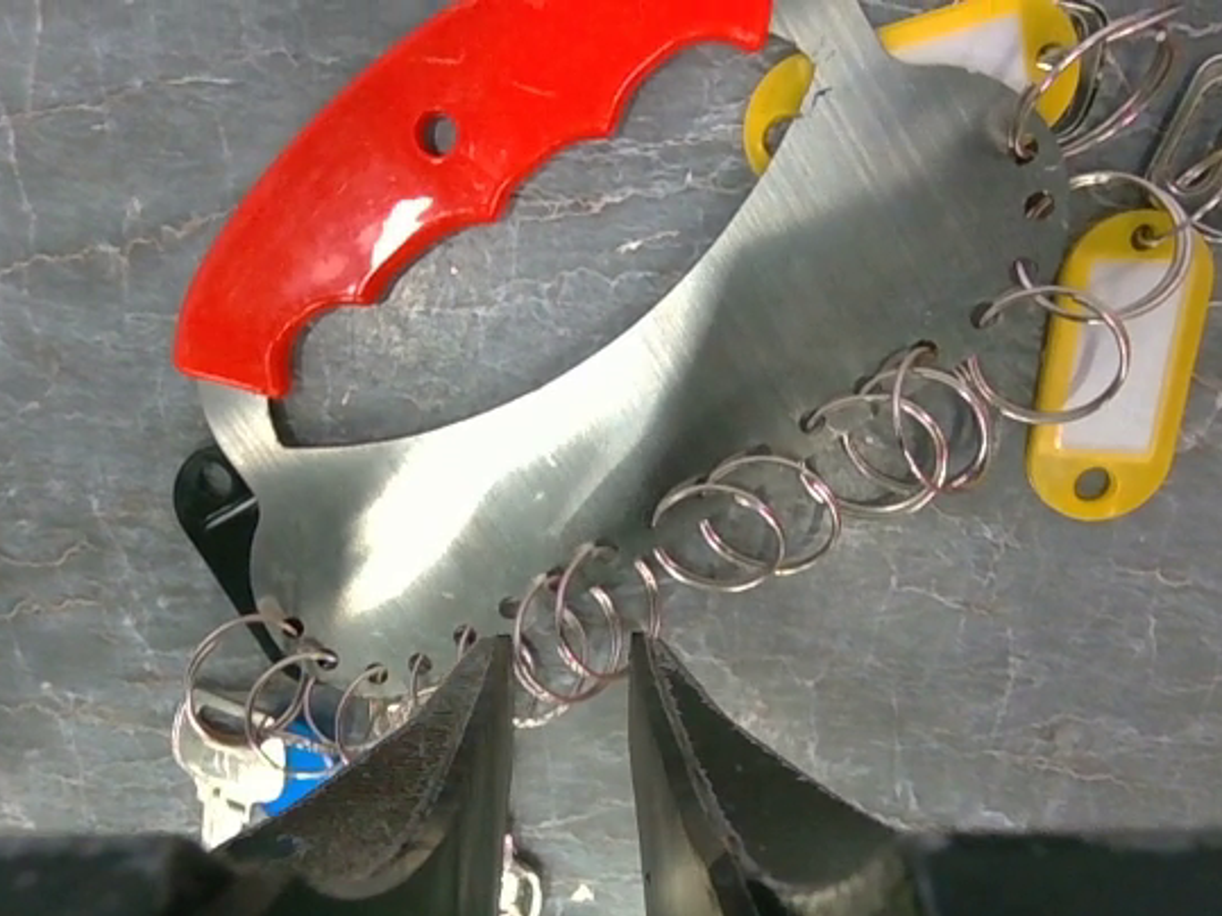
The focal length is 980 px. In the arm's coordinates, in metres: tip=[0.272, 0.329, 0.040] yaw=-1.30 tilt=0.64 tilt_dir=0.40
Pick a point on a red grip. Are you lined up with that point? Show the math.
Red grip: at (524, 69)
Spot straight below the gripper: (586, 605)
Error right in the image ≈ -0.008 m
Error up in the image ≈ 0.087 m
Image right, in the arm's axes = (cos(yaw), sin(yaw)) = (cos(-1.30), sin(-1.30)) = (0.267, -0.964)
Image up, in the arm's axes = (-sin(yaw), cos(yaw)) = (0.964, 0.267)
Move = error right · image right + error up · image up = -0.008 · (0.267, -0.964) + 0.087 · (0.964, 0.267) = (0.082, 0.031) m
Goal = tip + move = (0.272, 0.329) + (0.082, 0.031) = (0.354, 0.360) m
Distance to move = √(0.082² + 0.031²) = 0.088 m
Lined up (within 0.02 m)? 0.088 ≥ 0.02, so no
